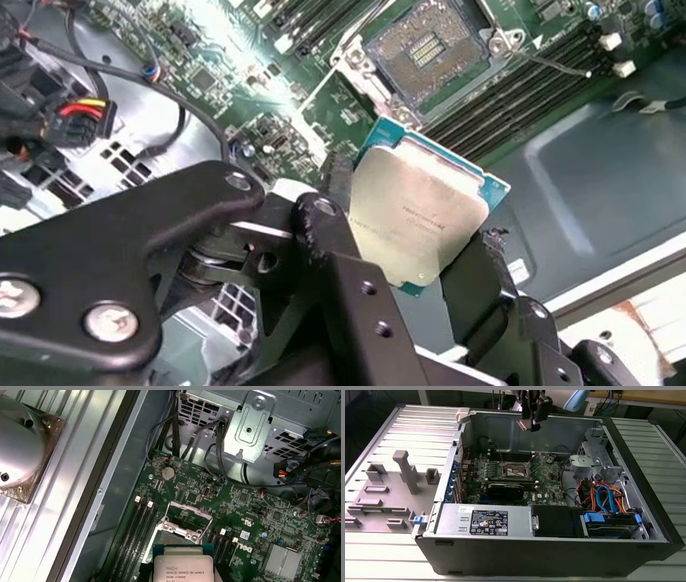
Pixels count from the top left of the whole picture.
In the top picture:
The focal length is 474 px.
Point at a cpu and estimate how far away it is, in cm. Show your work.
Pixel: (420, 213)
Endpoints: (352, 178), (466, 243)
Size in the image = sqrt((466 - 352)^2 + (243 - 178)^2) = 131 px
Real size ≈ 4.2 cm
Distance = focal length * real size / size in the image = 474 * 4.2 / 131 = 15.2 cm
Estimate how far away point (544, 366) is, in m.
0.09
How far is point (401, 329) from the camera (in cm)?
8.1
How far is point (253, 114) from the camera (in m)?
0.31
